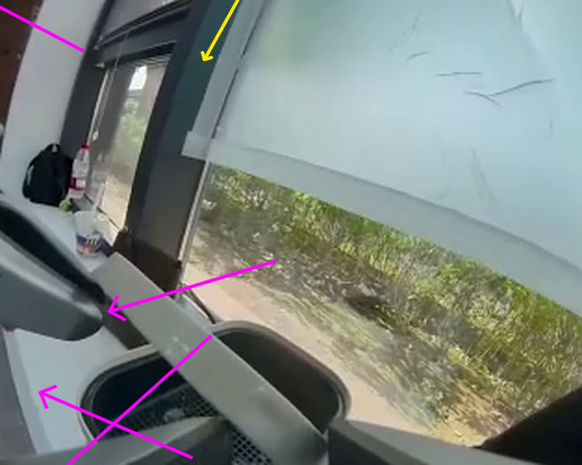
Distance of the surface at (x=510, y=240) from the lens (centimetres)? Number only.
28.7
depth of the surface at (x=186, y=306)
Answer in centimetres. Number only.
45.5
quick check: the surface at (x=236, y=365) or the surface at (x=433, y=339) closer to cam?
surface at (x=236, y=365)
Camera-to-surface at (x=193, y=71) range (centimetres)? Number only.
50.5
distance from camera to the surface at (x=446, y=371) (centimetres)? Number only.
38.4
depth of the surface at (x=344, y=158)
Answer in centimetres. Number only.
41.9
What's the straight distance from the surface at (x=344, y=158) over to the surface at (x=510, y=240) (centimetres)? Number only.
25.0
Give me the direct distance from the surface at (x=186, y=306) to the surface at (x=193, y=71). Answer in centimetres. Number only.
44.6
